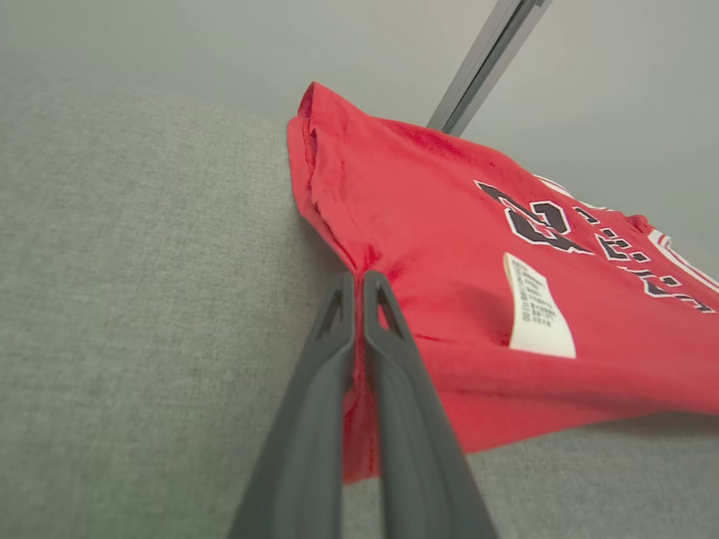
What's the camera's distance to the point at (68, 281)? 13.6 centimeters
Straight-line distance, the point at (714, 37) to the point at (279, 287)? 71.7 centimeters
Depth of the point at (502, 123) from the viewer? 58.5 centimeters
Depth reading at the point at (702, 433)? 20.0 centimeters
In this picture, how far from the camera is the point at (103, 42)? 46.1 centimeters
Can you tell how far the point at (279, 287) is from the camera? 16.6 centimeters
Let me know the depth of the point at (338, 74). 50.8 centimeters
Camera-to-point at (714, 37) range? 47.7 centimeters
